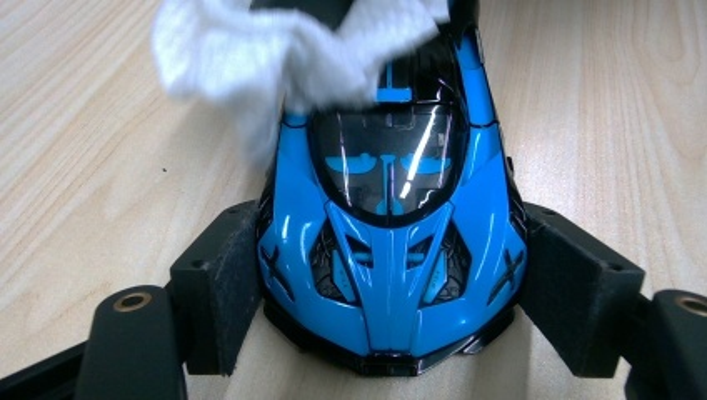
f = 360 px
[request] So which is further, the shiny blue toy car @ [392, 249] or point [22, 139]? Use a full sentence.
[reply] Comparing the shiny blue toy car @ [392, 249] with point [22, 139], the object at greater depth is point [22, 139].
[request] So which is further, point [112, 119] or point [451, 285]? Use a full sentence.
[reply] Comparing point [112, 119] with point [451, 285], the object at greater depth is point [112, 119].
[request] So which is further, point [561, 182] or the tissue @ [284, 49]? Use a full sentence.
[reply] Comparing point [561, 182] with the tissue @ [284, 49], the object at greater depth is point [561, 182].
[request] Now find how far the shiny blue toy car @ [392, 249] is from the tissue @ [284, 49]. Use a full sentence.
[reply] A straight line from the tissue @ [284, 49] to the shiny blue toy car @ [392, 249] would be 4.9 centimetres long.
